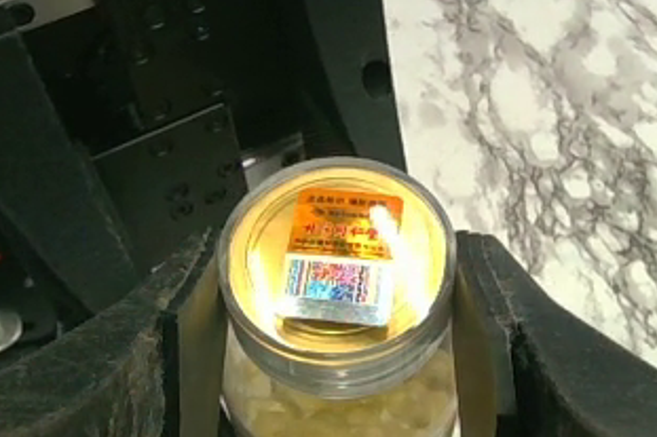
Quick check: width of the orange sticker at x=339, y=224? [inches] 0.7 in
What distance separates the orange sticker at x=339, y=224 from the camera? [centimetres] 14.0 cm
